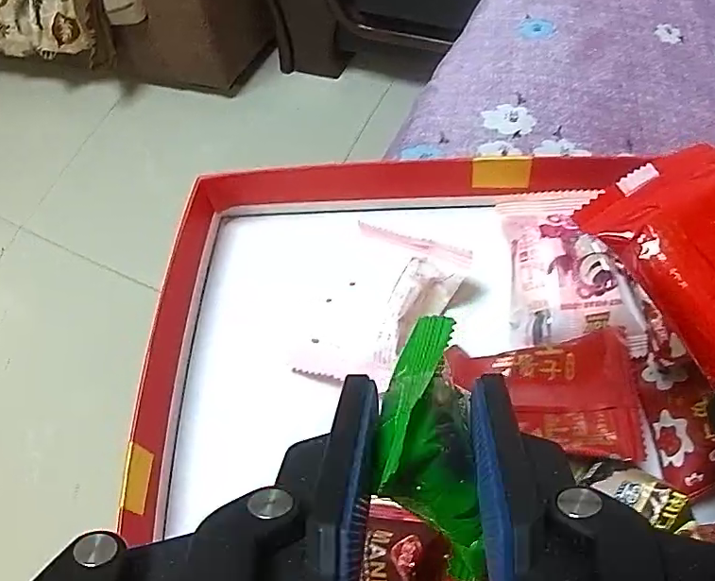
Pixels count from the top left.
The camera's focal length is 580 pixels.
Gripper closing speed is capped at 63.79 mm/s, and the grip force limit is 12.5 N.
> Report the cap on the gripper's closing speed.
63.79 mm/s
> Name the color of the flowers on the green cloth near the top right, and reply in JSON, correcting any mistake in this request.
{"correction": "the cloth is purple, not green", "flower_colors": ["white", "blue"]}
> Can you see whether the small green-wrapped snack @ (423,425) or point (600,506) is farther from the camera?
The small green-wrapped snack @ (423,425)
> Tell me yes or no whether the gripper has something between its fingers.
Yes, there is a wrapped item between the gripper's fingers.
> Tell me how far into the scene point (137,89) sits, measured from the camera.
153.1 cm
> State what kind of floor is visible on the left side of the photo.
Pale tiled floor
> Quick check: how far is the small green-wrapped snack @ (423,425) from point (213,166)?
131.2 cm
